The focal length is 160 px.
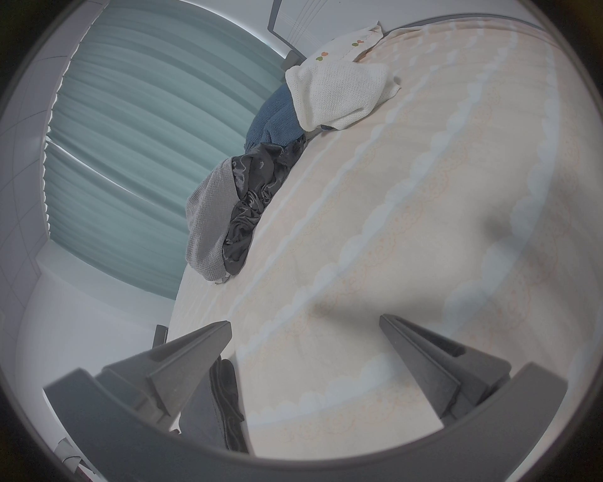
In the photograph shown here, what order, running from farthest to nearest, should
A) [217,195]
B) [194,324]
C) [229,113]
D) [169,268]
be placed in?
[169,268], [229,113], [194,324], [217,195]

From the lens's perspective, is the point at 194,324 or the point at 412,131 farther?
the point at 194,324

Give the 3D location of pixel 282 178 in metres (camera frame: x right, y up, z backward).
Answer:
(-0.032, 0.112, -0.278)

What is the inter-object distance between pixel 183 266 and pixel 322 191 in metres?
2.277

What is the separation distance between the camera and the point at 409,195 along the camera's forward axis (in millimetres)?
98

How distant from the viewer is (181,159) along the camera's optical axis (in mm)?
1130

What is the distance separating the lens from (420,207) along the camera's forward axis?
8.9 centimetres

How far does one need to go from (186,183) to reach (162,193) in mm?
294

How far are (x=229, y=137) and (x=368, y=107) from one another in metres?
1.396

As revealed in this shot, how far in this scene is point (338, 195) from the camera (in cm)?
15.5

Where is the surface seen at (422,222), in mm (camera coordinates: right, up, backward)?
(74, 11, -85)

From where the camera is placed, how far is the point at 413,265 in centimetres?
8.1

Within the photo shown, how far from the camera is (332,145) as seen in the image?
208 mm

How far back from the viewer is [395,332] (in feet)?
0.219

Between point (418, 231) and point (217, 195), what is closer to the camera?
point (418, 231)

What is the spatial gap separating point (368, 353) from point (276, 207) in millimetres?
228

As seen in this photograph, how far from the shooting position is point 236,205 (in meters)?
0.277

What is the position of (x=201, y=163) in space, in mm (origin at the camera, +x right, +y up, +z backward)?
(-877, 678, -1210)

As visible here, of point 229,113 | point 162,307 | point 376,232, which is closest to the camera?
point 376,232

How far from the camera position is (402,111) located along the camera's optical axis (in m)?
0.129

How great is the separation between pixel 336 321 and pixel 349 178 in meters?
0.130

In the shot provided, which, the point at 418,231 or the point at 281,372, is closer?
the point at 418,231

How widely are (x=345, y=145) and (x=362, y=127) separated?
0.033m
